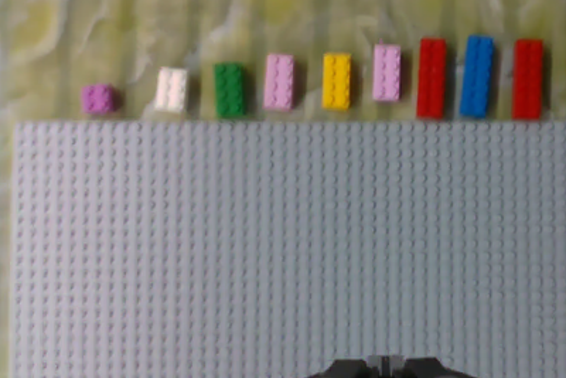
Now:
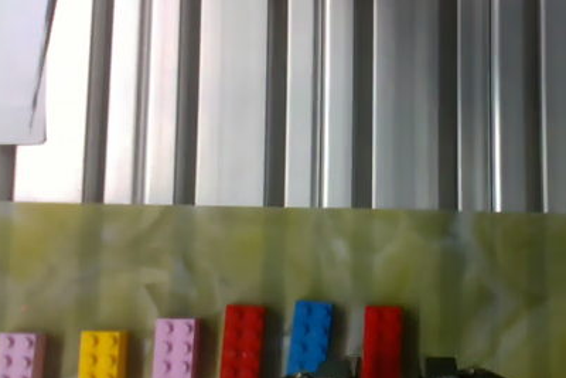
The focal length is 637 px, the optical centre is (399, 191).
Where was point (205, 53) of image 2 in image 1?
out of view
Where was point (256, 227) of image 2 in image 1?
out of view
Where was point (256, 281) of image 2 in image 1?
[436, 26]
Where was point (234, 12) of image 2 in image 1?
out of view
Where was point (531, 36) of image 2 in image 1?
out of view
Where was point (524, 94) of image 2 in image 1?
out of view
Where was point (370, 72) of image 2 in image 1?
out of view
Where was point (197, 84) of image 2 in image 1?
out of view
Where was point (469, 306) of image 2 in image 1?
out of view
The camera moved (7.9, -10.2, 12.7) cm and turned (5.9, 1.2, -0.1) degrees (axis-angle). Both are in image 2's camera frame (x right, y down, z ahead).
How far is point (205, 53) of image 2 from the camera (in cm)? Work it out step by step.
In image 1: out of view, so can't triangulate
Depth ≈ 29.6 cm
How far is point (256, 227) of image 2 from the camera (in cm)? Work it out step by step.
In image 1: out of view, so can't triangulate
Depth ≈ 28.7 cm
